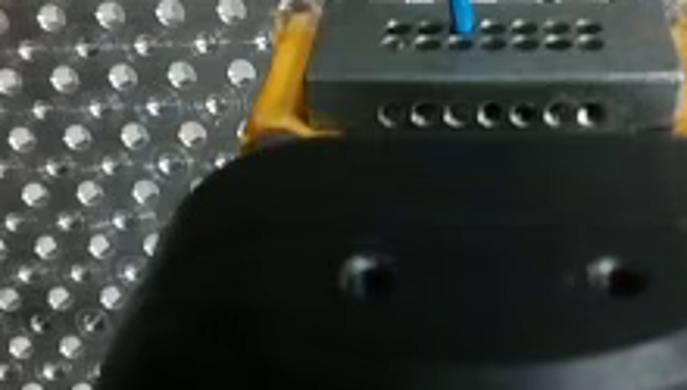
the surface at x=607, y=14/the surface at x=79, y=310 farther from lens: surface at x=79, y=310
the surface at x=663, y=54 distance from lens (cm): 11.6
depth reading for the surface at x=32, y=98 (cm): 33.8
